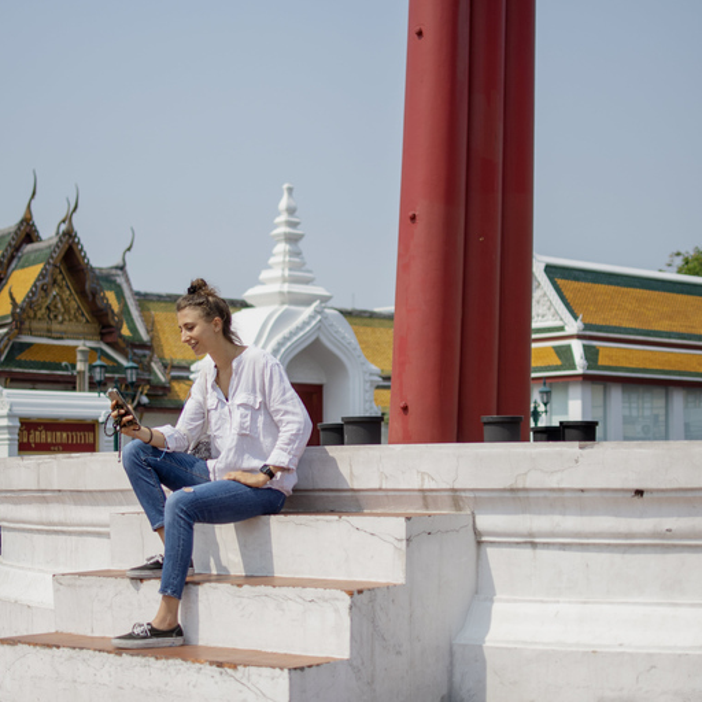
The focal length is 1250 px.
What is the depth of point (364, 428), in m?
7.11
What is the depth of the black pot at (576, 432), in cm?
649.2
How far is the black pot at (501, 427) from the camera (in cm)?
622.7
